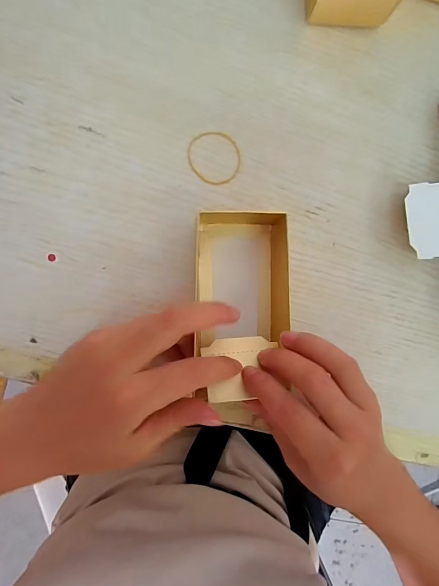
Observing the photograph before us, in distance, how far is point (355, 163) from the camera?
24.5cm

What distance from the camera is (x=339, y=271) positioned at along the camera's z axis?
9.55 inches

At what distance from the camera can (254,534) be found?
268 millimetres

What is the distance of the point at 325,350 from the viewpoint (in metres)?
0.182

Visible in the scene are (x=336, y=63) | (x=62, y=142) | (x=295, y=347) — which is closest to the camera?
(x=295, y=347)

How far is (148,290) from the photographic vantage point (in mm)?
228

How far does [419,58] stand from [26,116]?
0.279m

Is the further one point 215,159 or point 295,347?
point 215,159

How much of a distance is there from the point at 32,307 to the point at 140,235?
0.272 ft

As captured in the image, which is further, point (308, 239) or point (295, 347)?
point (308, 239)

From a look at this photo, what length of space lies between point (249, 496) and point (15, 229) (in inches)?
12.06

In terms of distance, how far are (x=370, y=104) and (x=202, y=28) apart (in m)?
0.129

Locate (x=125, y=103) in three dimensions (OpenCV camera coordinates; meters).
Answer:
(-0.060, -0.122, 0.229)

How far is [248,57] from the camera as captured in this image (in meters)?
0.238

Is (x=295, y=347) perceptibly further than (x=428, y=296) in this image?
No

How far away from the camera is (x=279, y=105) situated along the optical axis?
238mm

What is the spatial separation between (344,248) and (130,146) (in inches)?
6.46

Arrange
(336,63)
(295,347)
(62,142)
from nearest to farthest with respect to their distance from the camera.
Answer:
1. (295,347)
2. (62,142)
3. (336,63)

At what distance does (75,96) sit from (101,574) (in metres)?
0.297

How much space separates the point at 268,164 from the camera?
23.7 cm

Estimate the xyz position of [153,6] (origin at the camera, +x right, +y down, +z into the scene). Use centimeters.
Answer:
(-4.2, -18.5, 23.2)

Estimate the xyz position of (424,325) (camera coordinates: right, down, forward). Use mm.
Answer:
(161, 26, 250)

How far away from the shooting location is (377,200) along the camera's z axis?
0.247 meters
